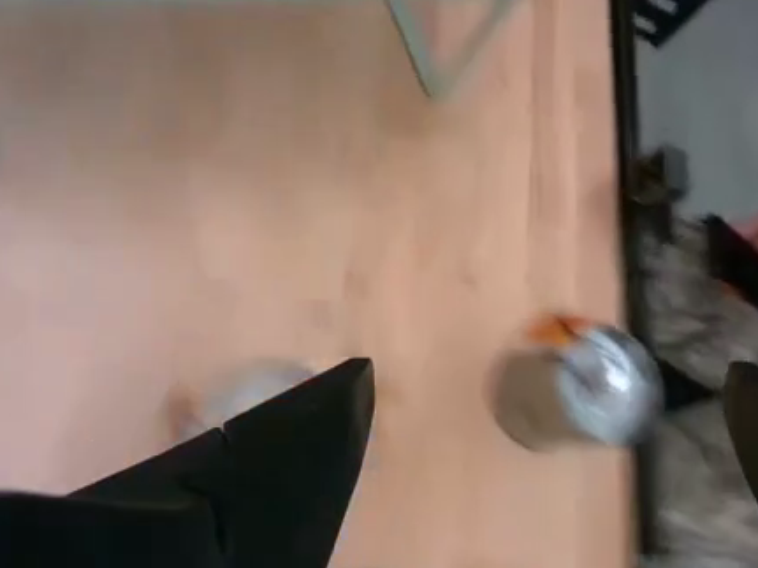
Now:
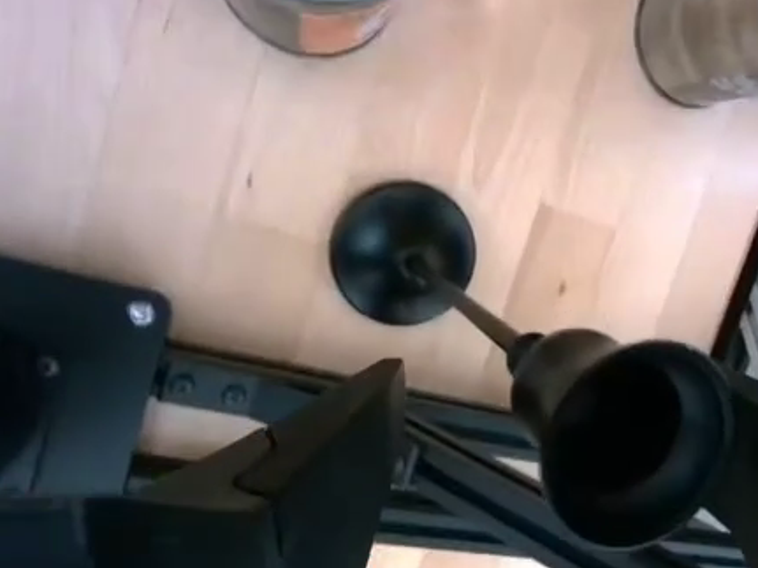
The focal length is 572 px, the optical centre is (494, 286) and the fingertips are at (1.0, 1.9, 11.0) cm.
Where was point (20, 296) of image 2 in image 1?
out of view
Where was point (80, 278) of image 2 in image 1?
out of view
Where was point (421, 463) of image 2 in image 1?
out of view
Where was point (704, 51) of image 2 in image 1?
[539, 428]
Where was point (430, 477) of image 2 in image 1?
out of view
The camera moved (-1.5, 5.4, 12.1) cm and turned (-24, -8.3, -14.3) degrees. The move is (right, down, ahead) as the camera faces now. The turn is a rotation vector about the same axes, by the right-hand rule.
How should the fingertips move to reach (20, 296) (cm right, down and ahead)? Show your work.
Same point in image 1: out of view, so can't triangulate
Depth ≈ 21.2 cm
Right of the camera ≈ -17.8 cm
Down from the camera ≈ 0.4 cm
From the fingertips = (right, down, depth) - fingertips = (-17.8, 0.4, 21.2) - (1.0, 1.9, 11.0) = (-18.8, -1.5, 10.2) cm
Would the fingertips close on that exact spot? no
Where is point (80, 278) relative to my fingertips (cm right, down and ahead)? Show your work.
Same point in image 1: out of view, so can't triangulate
Depth ≈ 21.7 cm
Right of the camera ≈ -15.9 cm
Down from the camera ≈ -0.3 cm
From the fingertips = (right, down, depth) - fingertips = (-15.9, -0.3, 21.7) - (1.0, 1.9, 11.0) = (-16.9, -2.2, 10.7) cm
Would the fingertips close on that exact spot? no
